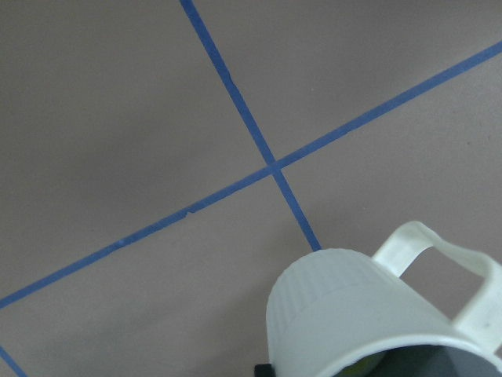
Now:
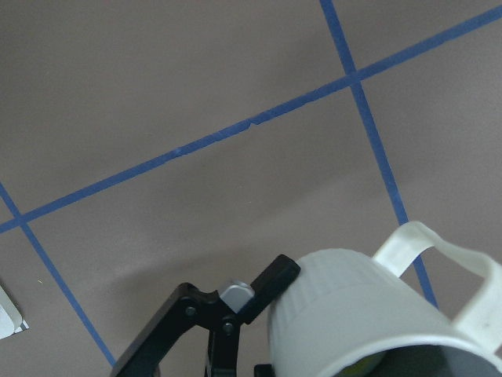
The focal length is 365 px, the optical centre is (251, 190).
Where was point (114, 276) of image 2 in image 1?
[72, 361]
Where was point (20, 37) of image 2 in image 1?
out of view
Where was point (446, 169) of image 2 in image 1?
[364, 235]
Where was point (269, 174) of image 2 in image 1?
[209, 254]
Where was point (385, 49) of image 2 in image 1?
[298, 142]
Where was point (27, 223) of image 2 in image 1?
out of view
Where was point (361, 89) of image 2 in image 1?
[282, 176]
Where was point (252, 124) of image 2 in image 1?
[188, 212]
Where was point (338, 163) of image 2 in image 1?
[270, 239]
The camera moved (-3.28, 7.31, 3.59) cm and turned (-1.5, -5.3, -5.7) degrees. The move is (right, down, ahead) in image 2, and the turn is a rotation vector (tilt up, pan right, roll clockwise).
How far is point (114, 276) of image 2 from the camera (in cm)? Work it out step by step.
Match in image 1: (72, 361)
Lens distortion: small
Without the rotation = (72, 361) rotated by (1.5, 5.3, 5.7) degrees = (99, 327)
Shift in y = 327 - 276 = 51 px
Pixels from centre = 327 - 190 = 137 px
Depth = (focal length * move down - pixels from centre * move ahead) / shift = (365 * 7.31 - 137 * 3.59) / 51 = (2668.15 - 491.83) / 51 = 2176.32 / 51 = 42.7 cm
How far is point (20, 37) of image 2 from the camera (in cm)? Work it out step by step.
Match in image 1: out of view, so can't triangulate
Estimated depth: about 35.4 cm
